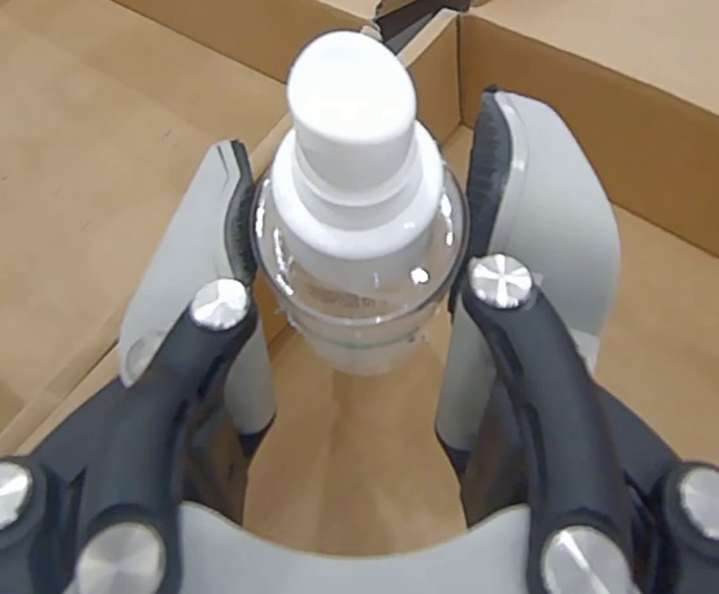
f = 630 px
Judging by eye, the white cap near column 354, row 194 is 8.8 cm from the camera.
Judging by eye, the spot at column 265, row 117 is 29.4 cm from the camera.
Judging by eye, the spot at column 545, row 89 is 22.3 cm from the camera.
Judging by eye, the spot at column 321, row 309 is 10.7 cm from the camera.
Judging by eye, the spot at column 680, row 69 is 19.9 cm from the camera.
Judging by eye, the spot at column 661, row 363 is 22.6 cm from the camera.
The spot at column 116, row 235 sits 28.1 cm from the camera.
